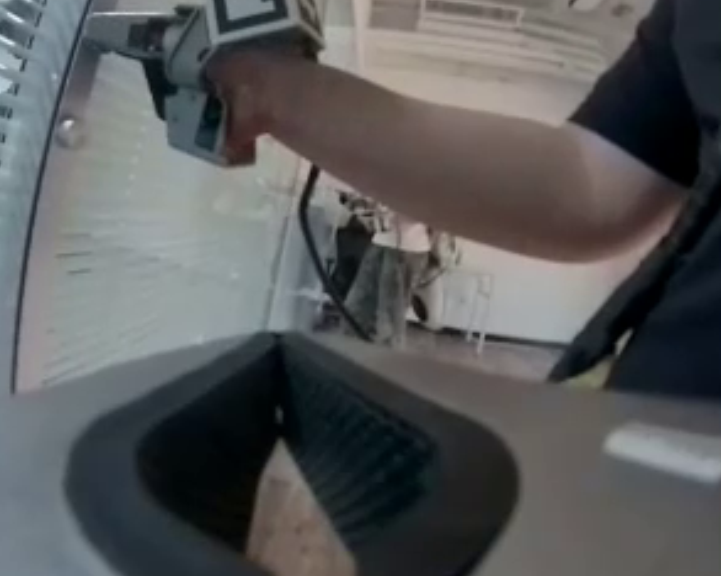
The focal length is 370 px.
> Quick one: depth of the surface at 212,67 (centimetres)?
about 21.3 centimetres
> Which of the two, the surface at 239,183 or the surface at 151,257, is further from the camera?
the surface at 239,183
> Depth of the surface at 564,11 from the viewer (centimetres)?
about 276.5 centimetres
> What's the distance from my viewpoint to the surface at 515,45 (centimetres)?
about 286.1 centimetres
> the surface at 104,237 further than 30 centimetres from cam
yes
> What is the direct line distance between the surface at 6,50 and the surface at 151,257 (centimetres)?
about 35.5 centimetres
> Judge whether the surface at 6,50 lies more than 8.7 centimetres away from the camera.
yes
